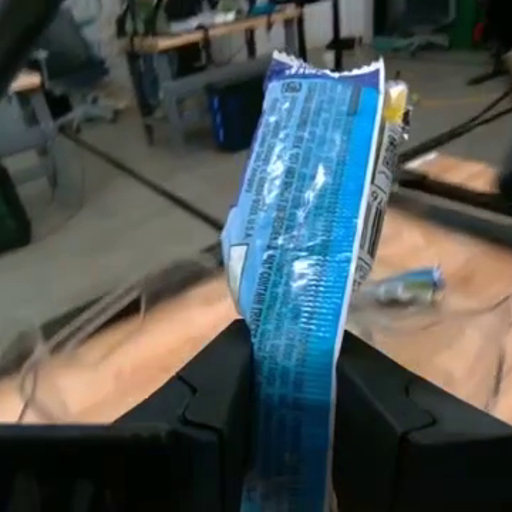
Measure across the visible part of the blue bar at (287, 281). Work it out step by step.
Real size ≈ 2.8 cm
Endpoints: (226, 269), (351, 294)
Size in pixels = √((351 − 226)² + (294 − 269)²) = 127 px
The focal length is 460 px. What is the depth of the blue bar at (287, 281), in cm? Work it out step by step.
Distance = focal length × real size / size in pixels = 460 × 2.8 / 127 = 10.1 cm
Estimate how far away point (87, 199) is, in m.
3.119
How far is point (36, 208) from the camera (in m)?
3.154
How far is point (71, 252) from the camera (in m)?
2.512
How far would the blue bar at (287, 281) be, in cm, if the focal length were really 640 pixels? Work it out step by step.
Distance = focal length × real size / size in pixels = 640 × 2.8 / 127 = 14.1 cm
